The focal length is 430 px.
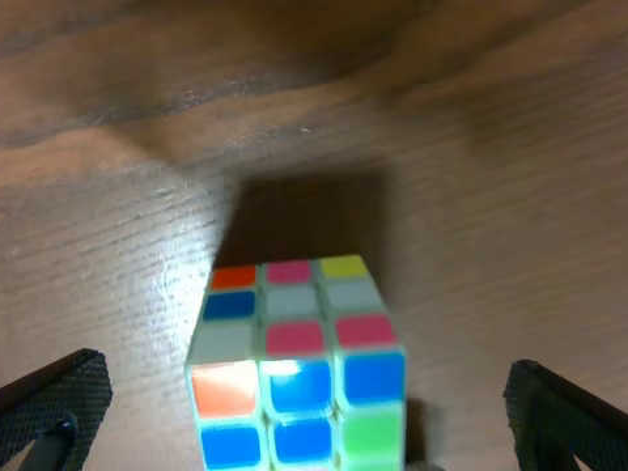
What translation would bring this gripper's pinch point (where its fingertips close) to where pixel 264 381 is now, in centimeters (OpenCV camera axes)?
(-1.0, 0.2, 1.1)

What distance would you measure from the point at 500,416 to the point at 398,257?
99 millimetres

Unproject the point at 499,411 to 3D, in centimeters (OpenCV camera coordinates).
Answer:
(8.4, 8.0, 19.4)

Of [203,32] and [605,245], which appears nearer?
[203,32]

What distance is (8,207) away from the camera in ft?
0.457

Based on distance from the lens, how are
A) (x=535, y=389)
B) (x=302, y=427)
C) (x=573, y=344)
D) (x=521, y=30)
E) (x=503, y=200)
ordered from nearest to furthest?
(x=535, y=389)
(x=302, y=427)
(x=521, y=30)
(x=503, y=200)
(x=573, y=344)

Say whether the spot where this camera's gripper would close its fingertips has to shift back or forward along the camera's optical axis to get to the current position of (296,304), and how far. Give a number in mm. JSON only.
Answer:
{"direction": "forward", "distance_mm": 30}

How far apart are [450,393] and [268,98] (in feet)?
0.475

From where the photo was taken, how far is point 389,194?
0.493ft

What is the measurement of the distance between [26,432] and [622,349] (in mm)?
218

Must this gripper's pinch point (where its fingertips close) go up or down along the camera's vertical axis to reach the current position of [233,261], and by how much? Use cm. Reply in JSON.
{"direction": "up", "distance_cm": 2.5}

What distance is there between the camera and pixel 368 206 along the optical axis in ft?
0.496

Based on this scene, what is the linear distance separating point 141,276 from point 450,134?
0.393 ft

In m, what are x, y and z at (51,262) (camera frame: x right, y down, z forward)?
(-0.093, 0.010, 0.148)

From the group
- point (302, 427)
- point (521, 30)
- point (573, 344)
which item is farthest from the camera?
point (573, 344)

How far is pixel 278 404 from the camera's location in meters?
0.109

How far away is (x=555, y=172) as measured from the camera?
0.153 m

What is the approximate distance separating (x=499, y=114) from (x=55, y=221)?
15.5 centimetres

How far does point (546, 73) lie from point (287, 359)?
12.3 cm

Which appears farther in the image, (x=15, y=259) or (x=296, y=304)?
(x=15, y=259)

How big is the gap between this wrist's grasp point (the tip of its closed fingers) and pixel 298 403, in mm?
17

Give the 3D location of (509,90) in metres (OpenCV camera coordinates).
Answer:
(0.065, -0.048, 0.141)

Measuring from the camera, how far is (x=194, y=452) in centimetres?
18.7

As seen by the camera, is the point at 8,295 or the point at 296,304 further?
the point at 8,295

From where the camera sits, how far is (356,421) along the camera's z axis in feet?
0.370

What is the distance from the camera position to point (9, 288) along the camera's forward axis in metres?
0.150

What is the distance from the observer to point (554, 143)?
14.9 centimetres
